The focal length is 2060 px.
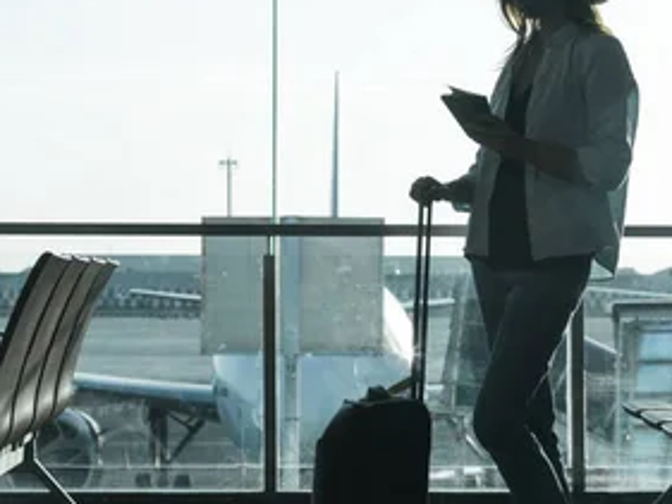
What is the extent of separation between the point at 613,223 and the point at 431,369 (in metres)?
1.64

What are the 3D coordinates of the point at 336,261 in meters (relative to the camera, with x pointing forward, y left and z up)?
(6.21, 0.00, -0.03)

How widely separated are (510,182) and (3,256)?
2.18 m

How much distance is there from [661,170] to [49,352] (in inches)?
162

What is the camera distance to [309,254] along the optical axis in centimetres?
621

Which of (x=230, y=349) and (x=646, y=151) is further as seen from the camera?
(x=646, y=151)

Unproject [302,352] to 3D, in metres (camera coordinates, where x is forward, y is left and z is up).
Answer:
(6.20, 0.10, -0.30)

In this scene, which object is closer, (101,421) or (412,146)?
(101,421)

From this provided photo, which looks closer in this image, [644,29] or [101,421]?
[101,421]

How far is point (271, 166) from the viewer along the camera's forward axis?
26.5 feet

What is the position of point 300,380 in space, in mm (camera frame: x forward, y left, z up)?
(6176, 107, -385)

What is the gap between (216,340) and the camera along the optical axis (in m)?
6.19

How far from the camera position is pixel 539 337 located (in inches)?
166

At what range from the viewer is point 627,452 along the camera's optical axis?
19.7ft

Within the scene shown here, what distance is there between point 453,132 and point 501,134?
417 cm

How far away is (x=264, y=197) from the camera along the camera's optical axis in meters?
7.98

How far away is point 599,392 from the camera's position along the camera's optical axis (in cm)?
603

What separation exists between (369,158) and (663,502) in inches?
105

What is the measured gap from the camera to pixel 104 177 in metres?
8.26

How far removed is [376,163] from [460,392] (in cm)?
245

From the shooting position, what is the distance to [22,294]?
4.02 metres
